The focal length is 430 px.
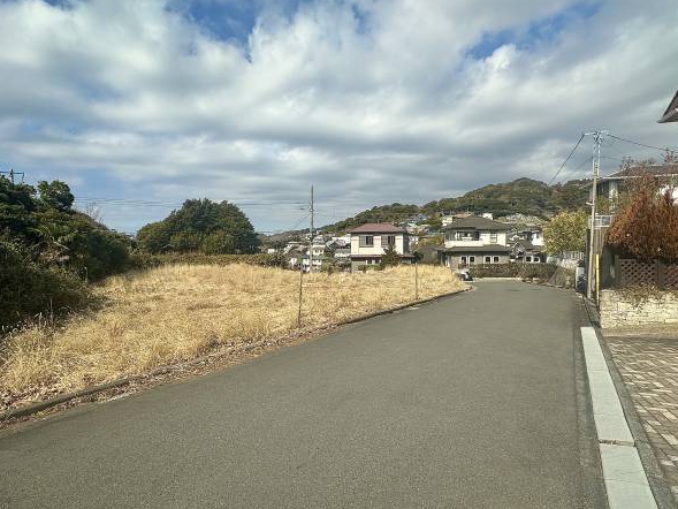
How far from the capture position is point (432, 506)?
3018 mm

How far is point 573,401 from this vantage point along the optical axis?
5.32 meters

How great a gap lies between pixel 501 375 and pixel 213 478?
4.51 m

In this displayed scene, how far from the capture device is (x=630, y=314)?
986 cm

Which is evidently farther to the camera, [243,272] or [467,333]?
[243,272]

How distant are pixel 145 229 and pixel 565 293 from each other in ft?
162

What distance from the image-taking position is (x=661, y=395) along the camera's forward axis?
5.39m

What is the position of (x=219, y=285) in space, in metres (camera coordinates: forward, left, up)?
(21.16, 5.85, -1.50)

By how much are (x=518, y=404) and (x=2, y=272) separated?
10857mm

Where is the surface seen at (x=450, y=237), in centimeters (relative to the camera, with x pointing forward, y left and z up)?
(5541, -1433, 213)

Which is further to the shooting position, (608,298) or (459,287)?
(459,287)

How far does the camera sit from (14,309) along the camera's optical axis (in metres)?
9.69

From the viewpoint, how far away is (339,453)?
386cm

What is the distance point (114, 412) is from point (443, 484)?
3847 mm

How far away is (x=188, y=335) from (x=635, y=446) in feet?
24.1

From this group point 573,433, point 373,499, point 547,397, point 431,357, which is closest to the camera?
point 373,499

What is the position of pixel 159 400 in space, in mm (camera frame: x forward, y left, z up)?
(5470, 2268, -1840)

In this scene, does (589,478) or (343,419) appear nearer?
(589,478)

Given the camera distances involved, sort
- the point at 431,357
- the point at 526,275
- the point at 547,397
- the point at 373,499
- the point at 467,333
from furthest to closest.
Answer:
1. the point at 526,275
2. the point at 467,333
3. the point at 431,357
4. the point at 547,397
5. the point at 373,499

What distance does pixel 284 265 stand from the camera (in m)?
37.6

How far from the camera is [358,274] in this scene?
31.7 meters

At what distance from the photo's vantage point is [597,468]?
361 centimetres

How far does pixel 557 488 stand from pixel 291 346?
6.18 meters
